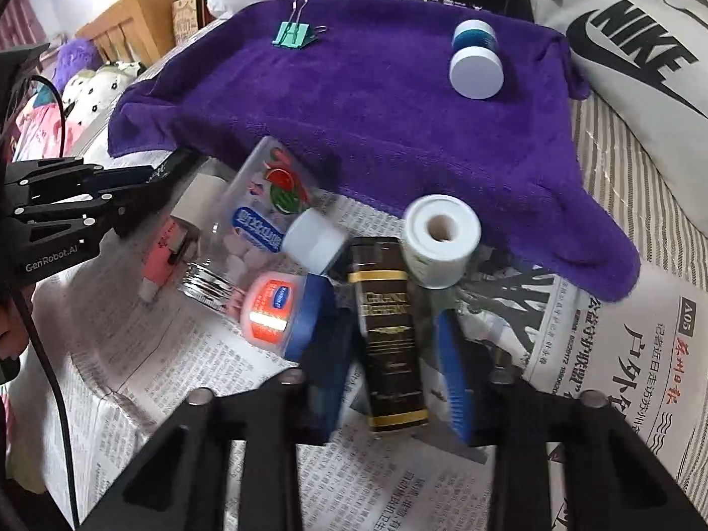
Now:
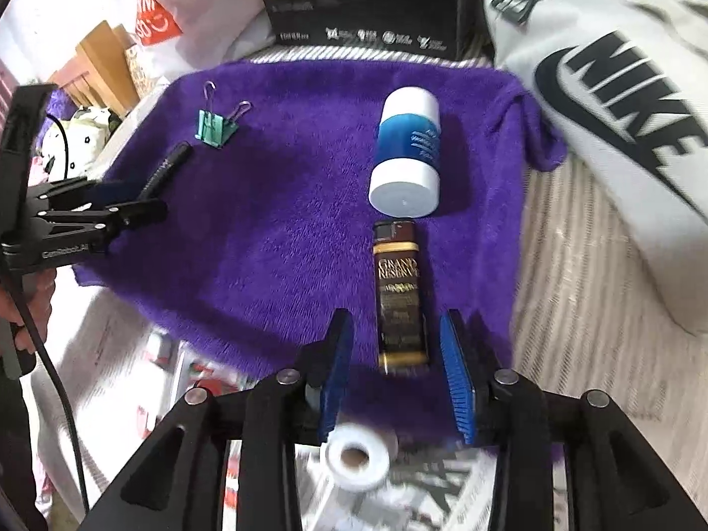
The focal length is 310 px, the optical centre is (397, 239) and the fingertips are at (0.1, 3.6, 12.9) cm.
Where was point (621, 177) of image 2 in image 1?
[633, 96]
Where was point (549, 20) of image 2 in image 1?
out of view
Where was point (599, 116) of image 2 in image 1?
[615, 53]
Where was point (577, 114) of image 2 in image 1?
[599, 54]
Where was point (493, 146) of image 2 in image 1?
[539, 69]
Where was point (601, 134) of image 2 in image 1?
[616, 67]
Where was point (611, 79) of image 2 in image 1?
[623, 28]
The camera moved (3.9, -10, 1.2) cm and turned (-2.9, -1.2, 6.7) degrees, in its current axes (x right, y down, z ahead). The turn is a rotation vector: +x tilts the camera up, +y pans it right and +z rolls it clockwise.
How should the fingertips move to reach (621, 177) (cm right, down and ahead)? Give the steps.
Same point in image 1: (633, 96)
Lens distortion: too large to triangulate
Depth by eye: about 14.1 cm
Right of the camera: about 12.8 cm
Down from the camera: about -3.5 cm
From the fingertips = (right, down, depth) - fingertips = (12.8, -3.5, 14.1) - (0.1, 3.6, 12.9) = (12.7, -7.1, 1.2) cm
Between the fingers? no
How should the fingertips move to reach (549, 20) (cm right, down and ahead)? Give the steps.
Same point in image 1: out of view, so can't triangulate
Depth by eye: about 14.4 cm
Right of the camera: about 9.8 cm
Down from the camera: about -14.1 cm
From the fingertips = (right, down, depth) - fingertips = (9.8, -14.1, 14.4) - (0.1, 3.6, 12.9) = (9.7, -17.7, 1.5) cm
Between the fingers? no
